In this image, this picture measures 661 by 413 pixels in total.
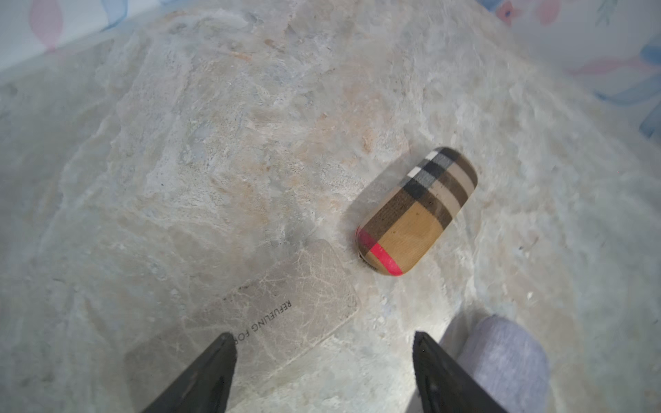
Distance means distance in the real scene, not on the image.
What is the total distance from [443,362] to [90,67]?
390mm

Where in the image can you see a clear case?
[285, 303]

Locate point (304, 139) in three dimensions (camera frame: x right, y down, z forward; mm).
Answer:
(-25, -76, 266)

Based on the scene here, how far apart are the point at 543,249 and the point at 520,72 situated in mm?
283

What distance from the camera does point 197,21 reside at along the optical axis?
29.6cm

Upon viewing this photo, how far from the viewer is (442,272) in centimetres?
24.4

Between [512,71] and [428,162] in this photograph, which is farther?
[512,71]

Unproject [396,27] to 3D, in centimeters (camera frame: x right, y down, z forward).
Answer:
(11.0, -26.7, 36.1)

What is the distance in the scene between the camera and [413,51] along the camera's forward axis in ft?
1.15

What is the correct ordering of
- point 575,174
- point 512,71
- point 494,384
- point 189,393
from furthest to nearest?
point 512,71 → point 575,174 → point 494,384 → point 189,393

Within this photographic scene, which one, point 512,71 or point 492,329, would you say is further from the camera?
point 512,71

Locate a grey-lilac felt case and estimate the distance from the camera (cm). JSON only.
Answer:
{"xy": [500, 358], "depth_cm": 19.2}

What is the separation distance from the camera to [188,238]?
0.21 m

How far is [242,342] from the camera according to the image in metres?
0.17

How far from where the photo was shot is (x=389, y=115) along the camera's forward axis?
300mm

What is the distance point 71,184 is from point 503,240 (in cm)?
44.6

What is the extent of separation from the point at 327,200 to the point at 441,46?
318 millimetres

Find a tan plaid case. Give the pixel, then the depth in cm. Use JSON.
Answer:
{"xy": [417, 210], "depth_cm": 22.0}

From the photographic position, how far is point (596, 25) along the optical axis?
39.0 centimetres

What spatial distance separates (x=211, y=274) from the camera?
206mm
